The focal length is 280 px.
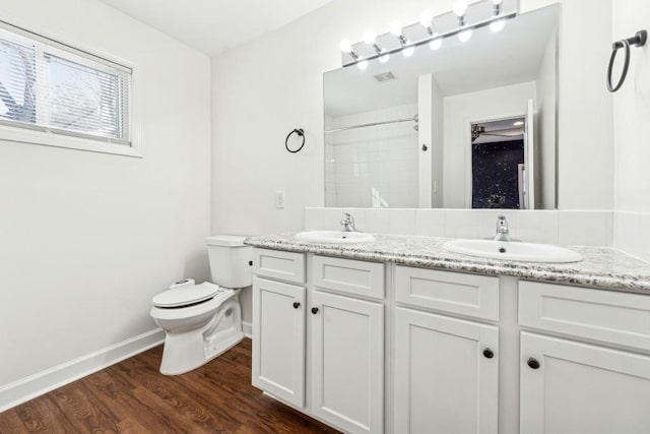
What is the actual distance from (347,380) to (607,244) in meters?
1.22

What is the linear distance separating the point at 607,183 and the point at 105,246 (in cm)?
281

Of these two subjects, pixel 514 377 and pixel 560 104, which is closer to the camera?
pixel 514 377

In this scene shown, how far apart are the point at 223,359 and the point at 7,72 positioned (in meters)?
2.14

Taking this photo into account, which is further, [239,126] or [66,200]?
[239,126]

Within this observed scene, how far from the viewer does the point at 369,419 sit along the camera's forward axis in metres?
1.13

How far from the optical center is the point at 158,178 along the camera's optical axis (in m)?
2.19

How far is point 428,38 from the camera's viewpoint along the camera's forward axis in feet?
4.93

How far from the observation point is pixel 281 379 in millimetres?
1385

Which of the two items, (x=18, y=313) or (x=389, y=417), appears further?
(x=18, y=313)

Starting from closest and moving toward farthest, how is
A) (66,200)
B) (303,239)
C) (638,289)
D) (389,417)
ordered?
(638,289)
(389,417)
(303,239)
(66,200)

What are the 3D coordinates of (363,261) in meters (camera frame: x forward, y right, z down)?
(1.14, 0.16, 0.18)

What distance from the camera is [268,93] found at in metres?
2.18

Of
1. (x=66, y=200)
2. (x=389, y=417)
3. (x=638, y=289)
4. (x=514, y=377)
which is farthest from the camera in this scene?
(x=66, y=200)

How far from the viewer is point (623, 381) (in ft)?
2.43

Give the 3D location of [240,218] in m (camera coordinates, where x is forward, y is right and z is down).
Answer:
(2.37, -0.72, 0.01)

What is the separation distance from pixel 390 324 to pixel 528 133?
1103 mm

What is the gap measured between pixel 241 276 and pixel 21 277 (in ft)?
3.98

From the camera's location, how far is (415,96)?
158 cm

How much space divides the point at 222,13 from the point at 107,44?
2.66 ft

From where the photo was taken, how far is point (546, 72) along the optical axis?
1.28 meters

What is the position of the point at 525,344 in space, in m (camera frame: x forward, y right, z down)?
(0.85, 0.61, 0.39)

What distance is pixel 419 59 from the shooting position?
1558 mm
